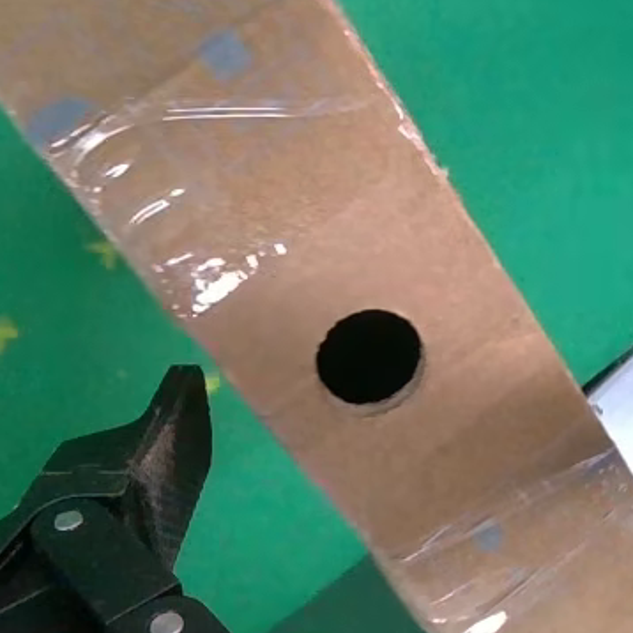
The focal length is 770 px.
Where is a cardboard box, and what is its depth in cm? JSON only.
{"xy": [151, 32], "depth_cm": 11.4}
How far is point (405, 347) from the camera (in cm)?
14.2
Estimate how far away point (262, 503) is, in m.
0.400
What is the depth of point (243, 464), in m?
0.391
